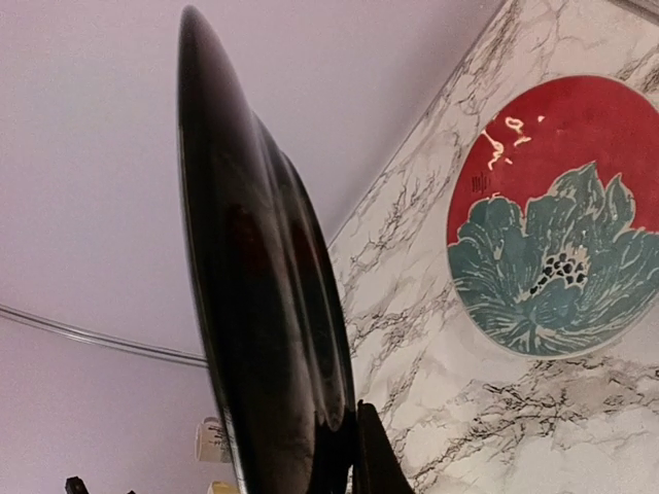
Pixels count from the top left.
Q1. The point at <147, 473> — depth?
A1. 73.4 centimeters

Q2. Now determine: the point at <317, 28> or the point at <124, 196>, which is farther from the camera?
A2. the point at <124, 196>

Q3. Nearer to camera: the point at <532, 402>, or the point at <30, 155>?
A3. the point at <532, 402>

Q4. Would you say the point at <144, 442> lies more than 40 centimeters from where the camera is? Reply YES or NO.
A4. YES

